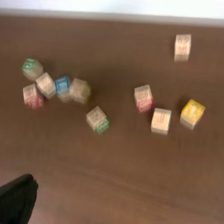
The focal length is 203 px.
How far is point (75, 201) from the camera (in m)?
0.359
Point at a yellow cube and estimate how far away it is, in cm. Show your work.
Location: (192, 113)
Edges: (184, 126), (198, 102)
Size in the image = sqrt((198 - 184)^2 + (126 - 102)^2) = 28 px
Physical size ≈ 5.1 cm
Depth = focal length * physical size / size in the image = 203 * 5.1 / 28 = 37.0 cm
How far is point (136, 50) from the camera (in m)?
0.467
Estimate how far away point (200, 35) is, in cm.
45.4
